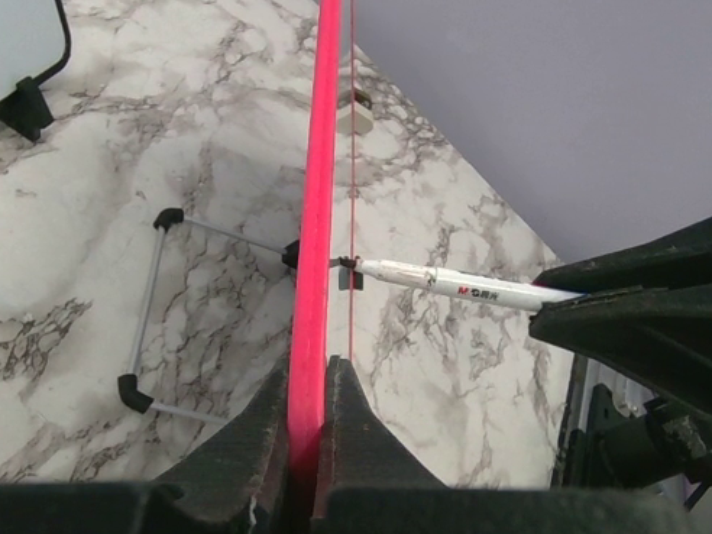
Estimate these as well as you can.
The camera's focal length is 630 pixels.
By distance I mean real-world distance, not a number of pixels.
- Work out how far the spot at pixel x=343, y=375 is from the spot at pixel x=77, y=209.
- 33.5 centimeters.
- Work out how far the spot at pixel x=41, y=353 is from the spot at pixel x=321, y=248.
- 27.8 centimeters.
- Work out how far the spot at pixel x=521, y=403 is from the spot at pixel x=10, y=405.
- 44.8 centimeters.
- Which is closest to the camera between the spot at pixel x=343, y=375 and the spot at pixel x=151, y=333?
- The spot at pixel x=343, y=375.
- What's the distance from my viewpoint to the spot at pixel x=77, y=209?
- 40.4 centimeters.
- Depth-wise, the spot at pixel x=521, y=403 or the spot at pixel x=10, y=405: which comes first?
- The spot at pixel x=10, y=405.
